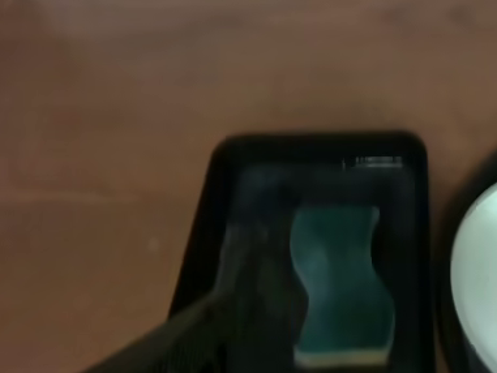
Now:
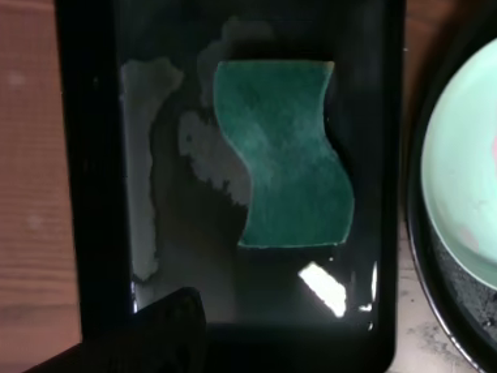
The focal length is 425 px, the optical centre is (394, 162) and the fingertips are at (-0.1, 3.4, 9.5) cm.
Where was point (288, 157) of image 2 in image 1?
[342, 275]
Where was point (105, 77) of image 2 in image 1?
[216, 233]
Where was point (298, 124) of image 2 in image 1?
[350, 250]
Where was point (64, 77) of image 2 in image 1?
[192, 233]
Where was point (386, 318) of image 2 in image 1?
out of view
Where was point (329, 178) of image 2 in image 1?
[374, 292]
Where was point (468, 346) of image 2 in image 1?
out of view
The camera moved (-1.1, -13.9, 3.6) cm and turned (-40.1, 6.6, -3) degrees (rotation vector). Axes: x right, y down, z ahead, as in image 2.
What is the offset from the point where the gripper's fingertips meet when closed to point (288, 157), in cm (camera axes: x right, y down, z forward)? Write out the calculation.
In image 1: (342, 275)
Lens distortion: small
With the camera's turn undone = (342, 275) rotated by (40.1, -6.6, 3) degrees = (286, -44)
Disparity in y = -44 − 157 = -201 px
Pixels from centre = -44 − 162 = -206 px
Depth = (focal length × move down − pixels from centre × move ahead) / disparity = (425 × (-13.9) − (-206) × 3.6) / (-201) = (-5907.5 − (-741.6)) / (-201) = -5165.9 / (-201) = 25.7 cm
Right of the camera = (x − centre x) × depth / focal length = (288 − 394) × 25.7 / 425 = -6.4 cm
Down from the camera = (y − centre y) × depth / focal length = (157 − 162) × 25.7 / 425 = -0.3 cm
Offset = (right, down, depth) − fingertips = (-6.4, -0.3, 25.7) − (-0.1, 3.4, 9.5) = (-6.3, -3.7, 16.2) cm
Between the fingers? no
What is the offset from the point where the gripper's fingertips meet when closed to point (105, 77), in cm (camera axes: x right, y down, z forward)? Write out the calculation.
In image 1: (216, 233)
Lens distortion: small
With the camera's turn undone = (216, 233) rotated by (40.1, -6.6, 3) degrees = (123, -110)
Disparity in y = -110 − 77 = -187 px
Pixels from centre = -110 − 162 = -272 px
Depth = (focal length × move down − pixels from centre × move ahead) / disparity = (425 × (-13.9) − (-272) × 3.6) / (-187) = (-5907.5 − (-979.2)) / (-187) = -4928.3 / (-187) = 26.4 cm
Right of the camera ≈ -18.2 cm
Down from the camera ≈ -5.4 cm
Offset = (right, down, depth) − fingertips = (-18.2, -5.4, 26.4) − (-0.1, 3.4, 9.5) = (-18.1, -8.8, 16.9) cm
Between the fingers? no
